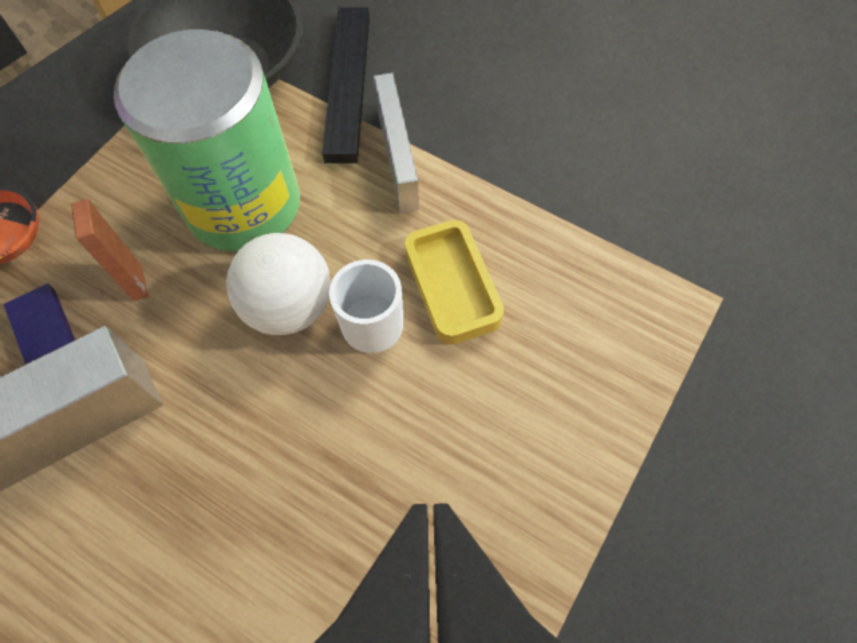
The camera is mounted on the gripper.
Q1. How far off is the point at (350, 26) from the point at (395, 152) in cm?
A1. 14

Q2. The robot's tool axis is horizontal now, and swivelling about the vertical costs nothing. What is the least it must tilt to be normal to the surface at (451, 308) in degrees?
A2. 90

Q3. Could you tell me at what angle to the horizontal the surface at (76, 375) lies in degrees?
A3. 0

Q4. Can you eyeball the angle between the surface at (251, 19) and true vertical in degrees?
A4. 48

